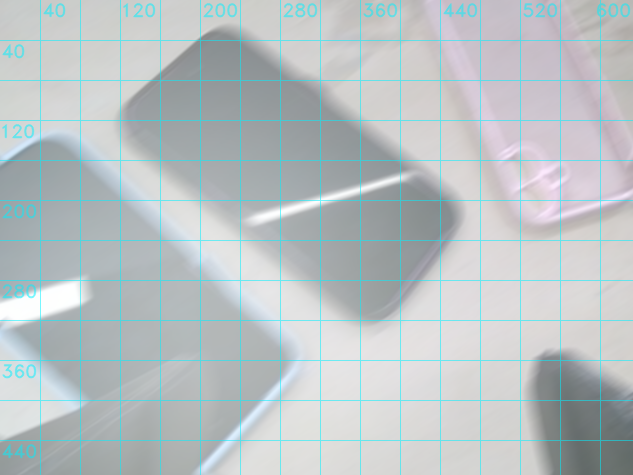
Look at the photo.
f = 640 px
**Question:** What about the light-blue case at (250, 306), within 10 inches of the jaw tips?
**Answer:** yep

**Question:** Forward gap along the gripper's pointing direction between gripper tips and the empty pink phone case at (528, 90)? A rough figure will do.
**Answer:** about 8 inches

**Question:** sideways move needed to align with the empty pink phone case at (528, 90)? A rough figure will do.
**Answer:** right: 3 inches

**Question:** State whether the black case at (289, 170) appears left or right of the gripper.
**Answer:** left

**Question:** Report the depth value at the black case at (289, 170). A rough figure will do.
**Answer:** about 11 inches

